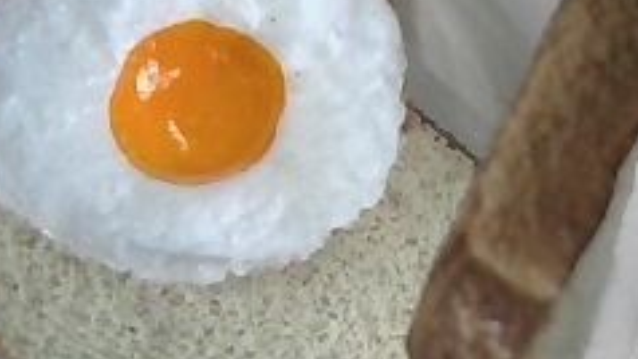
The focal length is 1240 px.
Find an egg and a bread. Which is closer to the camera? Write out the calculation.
Egg: at (180, 76), depth ≈ 25.0 cm
Bread: at (502, 322), depth ≈ 14.1 cm
Comparison: 14.1 < 25.0
Closer: bread
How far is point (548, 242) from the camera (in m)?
0.145
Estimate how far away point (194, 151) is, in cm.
25.3
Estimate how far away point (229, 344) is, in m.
0.285
